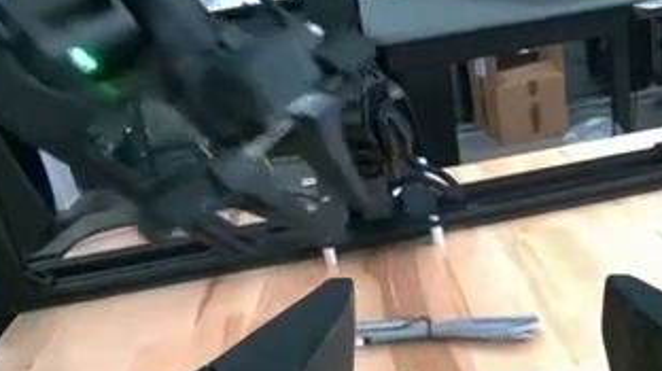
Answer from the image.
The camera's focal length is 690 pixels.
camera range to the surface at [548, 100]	337.2 cm
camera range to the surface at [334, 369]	8.8 cm
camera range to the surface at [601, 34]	106.9 cm
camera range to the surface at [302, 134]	42.9 cm
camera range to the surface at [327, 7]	61.1 cm
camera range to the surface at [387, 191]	67.6 cm
